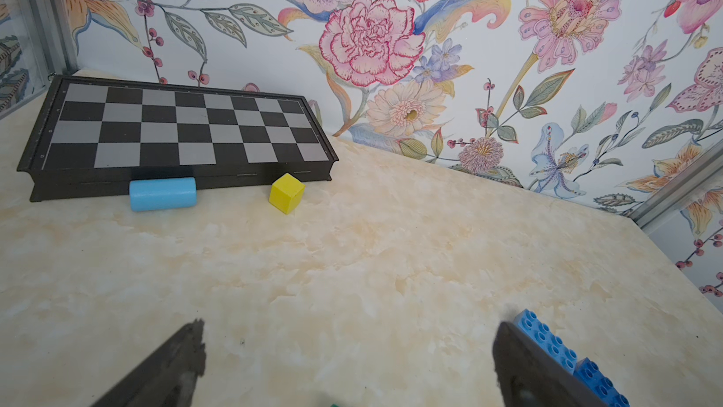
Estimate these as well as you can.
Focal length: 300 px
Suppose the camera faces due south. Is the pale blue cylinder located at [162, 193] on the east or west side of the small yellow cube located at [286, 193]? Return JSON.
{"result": "east"}
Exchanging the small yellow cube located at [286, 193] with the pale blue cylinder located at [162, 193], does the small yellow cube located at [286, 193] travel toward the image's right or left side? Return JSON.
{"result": "left"}
